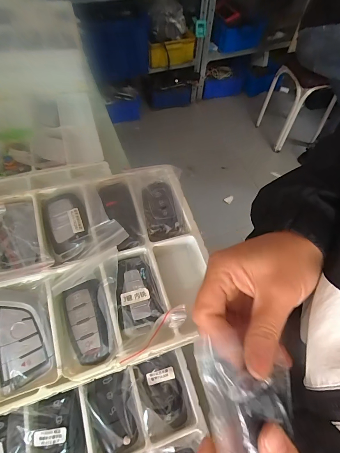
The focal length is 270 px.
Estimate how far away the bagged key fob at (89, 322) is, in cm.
22.0
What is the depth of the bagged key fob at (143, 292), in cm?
23.5
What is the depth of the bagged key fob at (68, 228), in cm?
26.0
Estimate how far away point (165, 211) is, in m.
0.270
